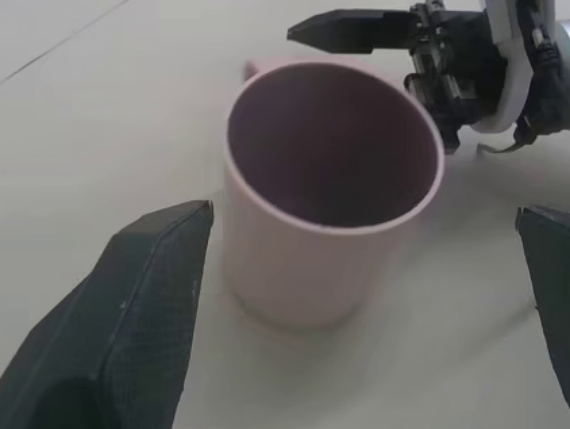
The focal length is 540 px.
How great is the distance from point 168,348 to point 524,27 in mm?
227

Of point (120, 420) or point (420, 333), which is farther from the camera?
point (420, 333)

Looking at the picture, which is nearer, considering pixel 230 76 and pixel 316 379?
pixel 316 379

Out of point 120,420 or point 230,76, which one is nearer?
point 120,420

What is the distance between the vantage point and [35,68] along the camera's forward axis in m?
0.347

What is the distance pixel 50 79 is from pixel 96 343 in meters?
0.322

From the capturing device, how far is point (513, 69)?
25.7 cm

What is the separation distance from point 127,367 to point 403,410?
0.698ft

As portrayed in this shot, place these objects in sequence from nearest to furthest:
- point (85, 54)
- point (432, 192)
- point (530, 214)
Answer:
point (530, 214) < point (432, 192) < point (85, 54)

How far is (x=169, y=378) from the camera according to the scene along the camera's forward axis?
0.079 meters

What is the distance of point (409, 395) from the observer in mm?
256

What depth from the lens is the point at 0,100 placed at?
32.7 centimetres

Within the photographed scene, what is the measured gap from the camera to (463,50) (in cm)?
27.0

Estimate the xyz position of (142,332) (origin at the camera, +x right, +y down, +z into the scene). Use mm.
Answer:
(-18, 15, 71)

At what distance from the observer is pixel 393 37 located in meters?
0.296

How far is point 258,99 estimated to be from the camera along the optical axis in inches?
9.28

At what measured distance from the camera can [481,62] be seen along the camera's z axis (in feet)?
0.885

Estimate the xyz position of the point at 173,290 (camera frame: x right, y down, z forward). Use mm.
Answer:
(-17, 11, 82)

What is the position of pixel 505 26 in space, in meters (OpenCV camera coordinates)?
(0.104, -0.089, 0.238)

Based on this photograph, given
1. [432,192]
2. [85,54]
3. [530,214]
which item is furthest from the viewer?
[85,54]

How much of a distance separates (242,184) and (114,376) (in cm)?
14.0

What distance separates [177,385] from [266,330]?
18.1cm
